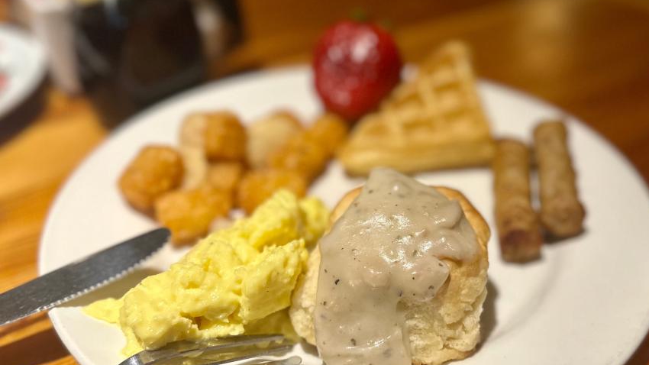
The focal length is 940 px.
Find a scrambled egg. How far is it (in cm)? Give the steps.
Position in the image: (224, 281)
Edge pixels: (125, 336), (327, 221)
Apparent size = sqrt((327 - 125)^2 + (336 - 221)^2) = 232 px
Physical size ≈ 8.6 cm
Depth = focal length * physical size / apparent size = 940 * 8.6 / 232 = 34.8 cm
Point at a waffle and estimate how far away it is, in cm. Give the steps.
Position in the image: (425, 121)
Edge pixels: (349, 172), (474, 88)
Apparent size = sqrt((474 - 349)^2 + (172 - 88)^2) = 151 px
Physical size ≈ 7.5 cm
Depth = focal length * physical size / apparent size = 940 * 7.5 / 151 = 46.7 cm
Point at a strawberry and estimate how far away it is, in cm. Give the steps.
Position in the image: (355, 67)
Edge pixels: (342, 116), (367, 23)
Apparent size = sqrt((367 - 342)^2 + (116 - 23)^2) = 96 px
Physical size ≈ 4.9 cm
Depth = focal length * physical size / apparent size = 940 * 4.9 / 96 = 48.0 cm
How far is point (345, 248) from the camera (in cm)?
34.3
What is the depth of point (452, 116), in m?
0.474
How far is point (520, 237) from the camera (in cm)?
38.8
